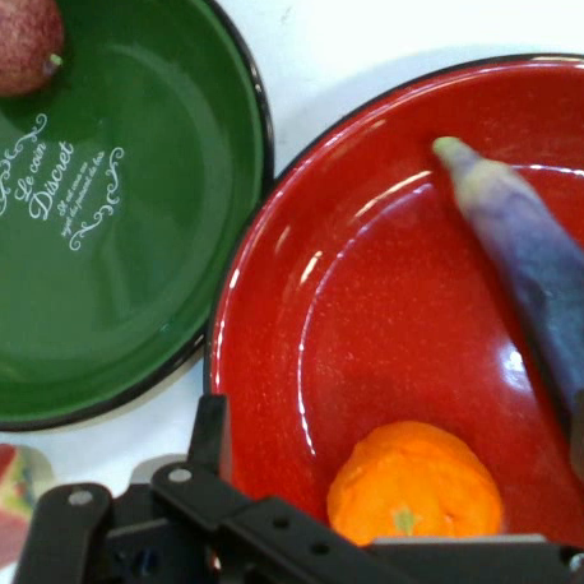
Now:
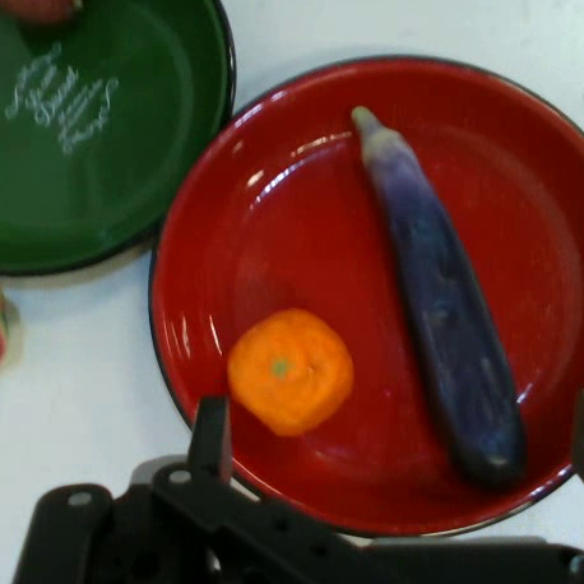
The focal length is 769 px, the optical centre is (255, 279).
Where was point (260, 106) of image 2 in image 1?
[311, 157]
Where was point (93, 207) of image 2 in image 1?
[119, 314]
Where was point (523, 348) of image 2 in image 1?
out of view
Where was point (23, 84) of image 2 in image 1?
[9, 173]
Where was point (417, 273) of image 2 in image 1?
[566, 353]
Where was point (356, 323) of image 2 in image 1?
[485, 420]
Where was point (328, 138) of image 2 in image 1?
[403, 179]
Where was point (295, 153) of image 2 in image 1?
[365, 209]
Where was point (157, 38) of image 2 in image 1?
[162, 87]
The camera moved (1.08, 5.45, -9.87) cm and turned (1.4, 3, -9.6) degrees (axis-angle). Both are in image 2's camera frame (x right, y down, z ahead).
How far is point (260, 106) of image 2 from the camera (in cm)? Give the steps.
In image 1: (311, 157)
Lens distortion: small
Without the rotation = (311, 157) rotated by (-1.4, -3, 9.6) degrees = (289, 184)
Disparity in y = 184 - 106 = 78 px
Pixels from centre = 184 - 279 = -95 px
Depth = (focal length * move down - pixels from centre * move ahead) / disparity = (769 * 5.45 - (-95) * (-9.87)) / 78 = (4191.05 - 937.65) / 78 = 3253.4 / 78 = 41.7 cm
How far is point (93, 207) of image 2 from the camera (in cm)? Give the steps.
In image 1: (119, 314)
Lens distortion: small
Without the rotation = (119, 314) rotated by (-1.4, -3, 9.6) degrees = (71, 306)
Disparity in y = 306 - 207 = 99 px
Pixels from centre = 306 - 279 = 27 px
Depth = (focal length * move down - pixels from centre * move ahead) / disparity = (769 * 5.45 - 27 * (-9.87)) / 99 = (4191.05 - (-266.49)) / 99 = 4457.54 / 99 = 45.0 cm
